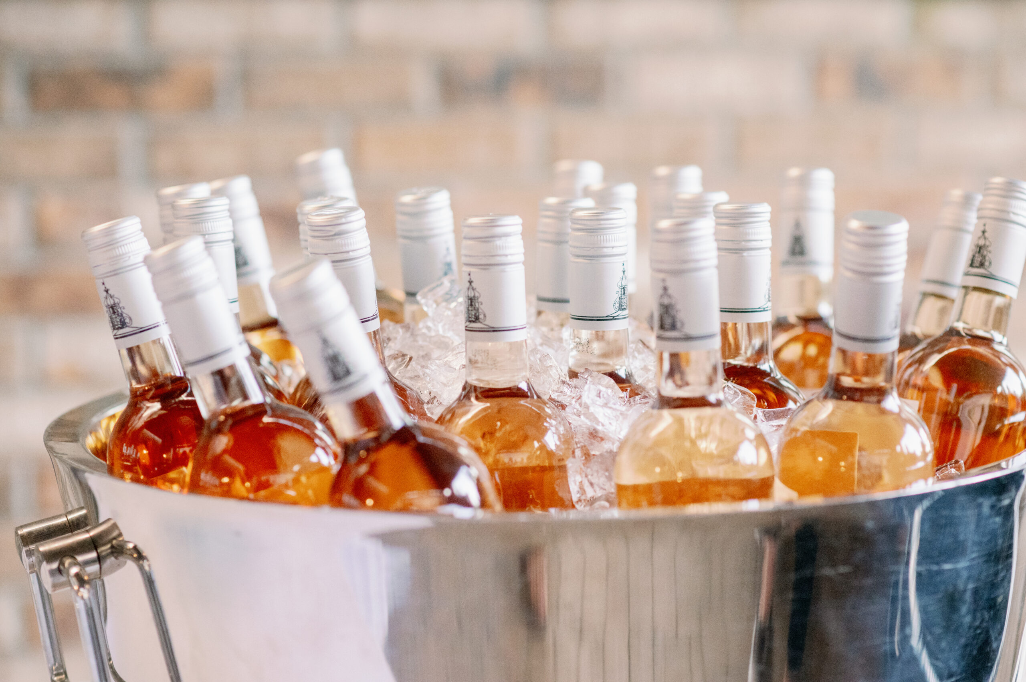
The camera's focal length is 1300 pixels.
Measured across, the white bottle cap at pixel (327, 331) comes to 28 millimeters.
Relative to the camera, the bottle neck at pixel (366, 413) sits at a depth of 571 millimeters.
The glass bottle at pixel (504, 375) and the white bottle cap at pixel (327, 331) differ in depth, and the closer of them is the white bottle cap.
